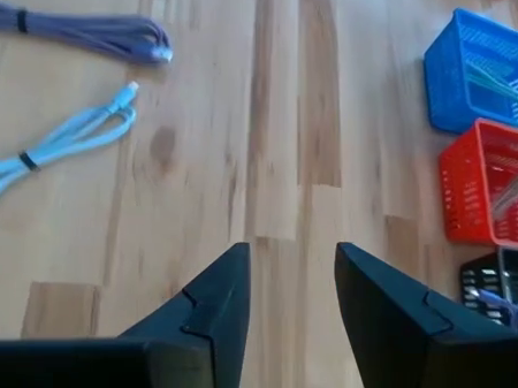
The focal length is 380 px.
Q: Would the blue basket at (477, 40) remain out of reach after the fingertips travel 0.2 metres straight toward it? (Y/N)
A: Y.
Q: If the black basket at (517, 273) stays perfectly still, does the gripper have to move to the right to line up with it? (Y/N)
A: Y.
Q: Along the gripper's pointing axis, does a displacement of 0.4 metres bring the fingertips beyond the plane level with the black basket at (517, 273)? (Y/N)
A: Y.
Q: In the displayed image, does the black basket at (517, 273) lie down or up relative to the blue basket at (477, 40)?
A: Down.
